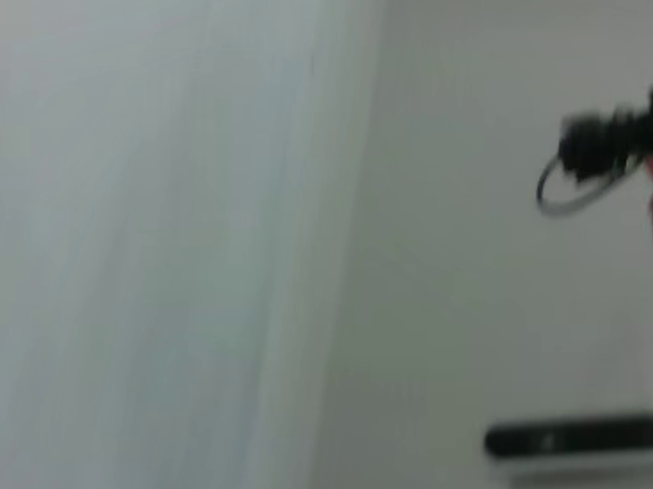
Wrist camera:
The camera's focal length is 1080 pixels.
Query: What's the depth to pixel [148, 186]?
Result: Roughly 0.92 m from the viewpoint.
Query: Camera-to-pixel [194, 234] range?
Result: It's about 1.03 m away.
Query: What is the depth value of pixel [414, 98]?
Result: Somewhere near 1.65 m.
